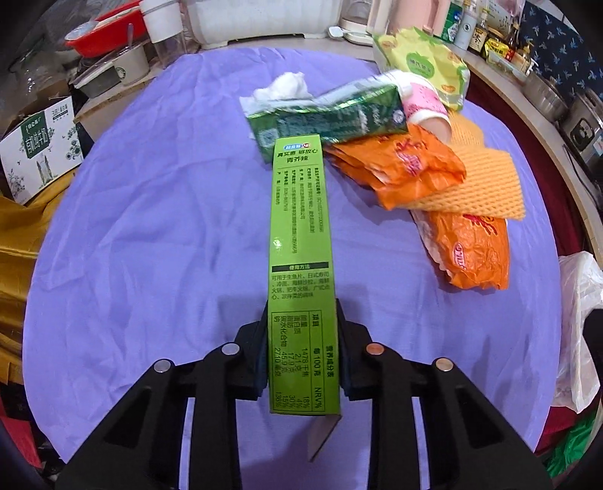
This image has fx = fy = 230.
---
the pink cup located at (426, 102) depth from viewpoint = 18 centimetres
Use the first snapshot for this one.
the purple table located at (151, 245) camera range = 15 centimetres
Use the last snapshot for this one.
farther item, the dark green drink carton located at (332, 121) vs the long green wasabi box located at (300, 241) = The dark green drink carton
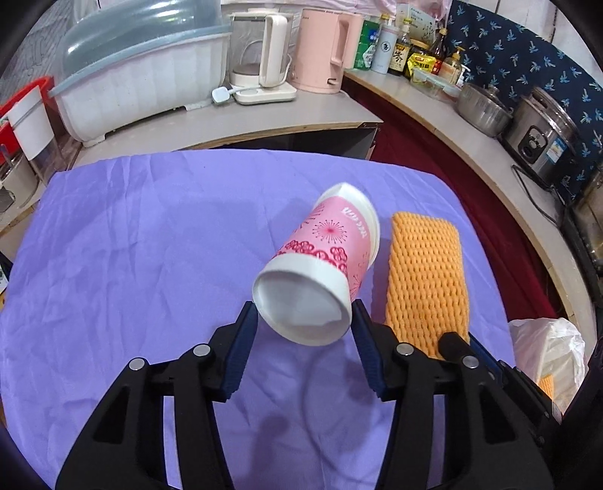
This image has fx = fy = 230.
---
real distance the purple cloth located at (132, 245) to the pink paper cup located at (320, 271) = 19 centimetres
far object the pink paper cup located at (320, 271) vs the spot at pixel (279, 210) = The spot at pixel (279, 210)
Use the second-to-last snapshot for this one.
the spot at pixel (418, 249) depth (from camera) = 16 centimetres
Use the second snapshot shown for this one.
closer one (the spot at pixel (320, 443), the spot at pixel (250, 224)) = The spot at pixel (320, 443)
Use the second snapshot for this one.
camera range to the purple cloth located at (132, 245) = 18 centimetres
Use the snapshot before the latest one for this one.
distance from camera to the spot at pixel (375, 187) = 14 centimetres
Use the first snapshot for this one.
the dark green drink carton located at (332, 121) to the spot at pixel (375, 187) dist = 6 centimetres
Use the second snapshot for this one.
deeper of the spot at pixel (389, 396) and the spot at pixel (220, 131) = The spot at pixel (220, 131)
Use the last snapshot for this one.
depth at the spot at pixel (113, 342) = 13 centimetres
